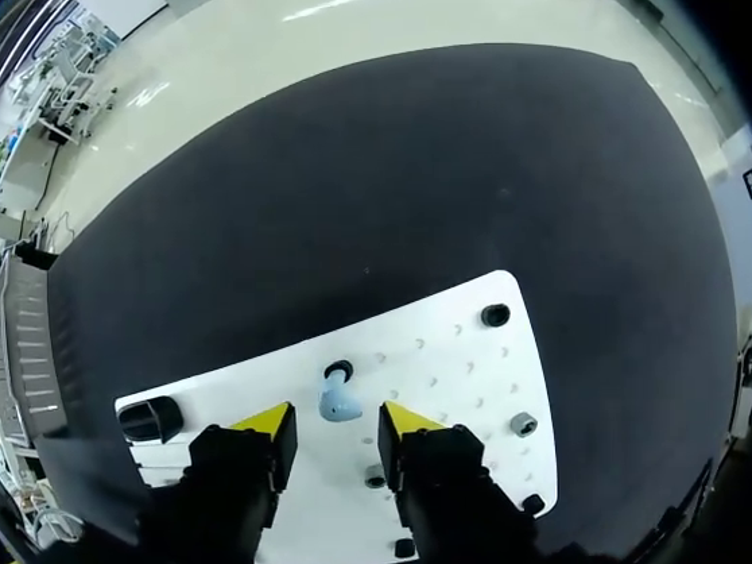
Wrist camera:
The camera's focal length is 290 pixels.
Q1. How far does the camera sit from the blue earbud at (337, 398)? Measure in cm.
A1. 10.9

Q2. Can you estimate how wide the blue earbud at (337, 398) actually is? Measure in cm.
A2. 1.4

